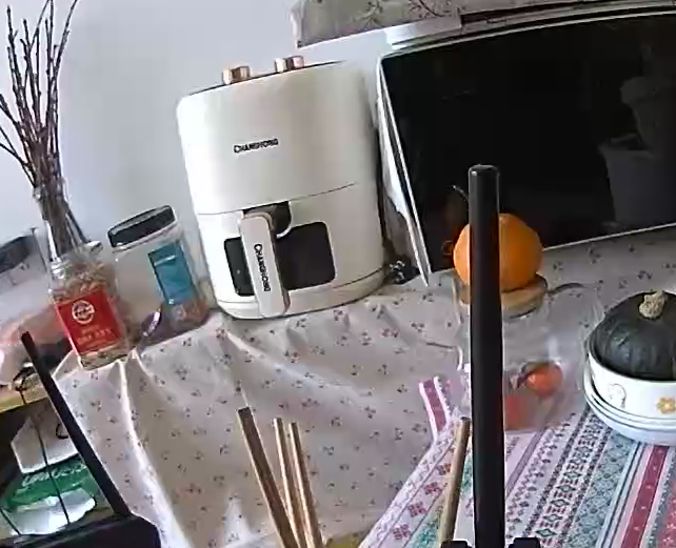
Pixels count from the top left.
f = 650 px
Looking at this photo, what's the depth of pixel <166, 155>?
Approximately 38.8 inches
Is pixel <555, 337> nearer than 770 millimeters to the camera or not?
Yes
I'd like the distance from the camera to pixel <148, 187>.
Approximately 39.4 inches
